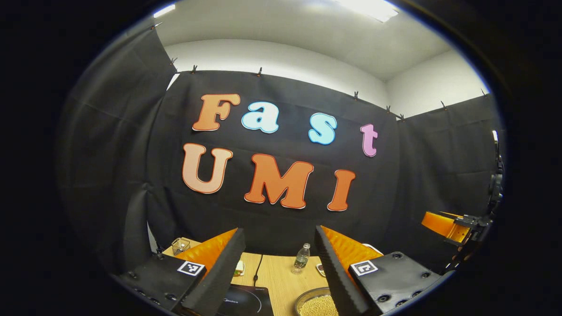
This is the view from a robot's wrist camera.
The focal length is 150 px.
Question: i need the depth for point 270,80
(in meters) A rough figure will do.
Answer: 1.02 meters

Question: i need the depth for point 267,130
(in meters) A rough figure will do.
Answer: 0.91 meters

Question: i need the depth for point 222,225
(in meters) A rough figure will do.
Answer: 0.79 meters

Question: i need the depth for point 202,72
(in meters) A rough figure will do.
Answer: 0.94 meters

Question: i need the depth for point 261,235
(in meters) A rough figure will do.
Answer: 0.80 meters

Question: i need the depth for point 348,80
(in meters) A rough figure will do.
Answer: 1.97 meters

